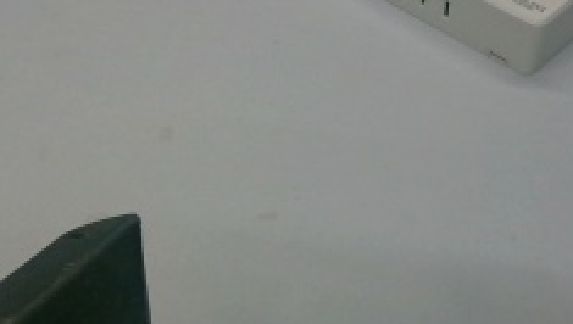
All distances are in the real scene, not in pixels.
A straight line from the spot at <286, 157> to the spot at <474, 110> would be 7 cm long.
A straight line from the spot at <176, 130> to the spot at <384, 42> would be 9 cm long.
A straight line from the spot at <347, 130> to the spot at <320, 40> would be 6 cm long.
The distance from the camera to the spot at <347, 130> is 20 cm.
The range from the camera to the spot at <474, 110> is 20 cm.
When the spot at <384, 18> and the spot at <286, 157> are compared by distance to the camera, the closer is the spot at <286, 157>.
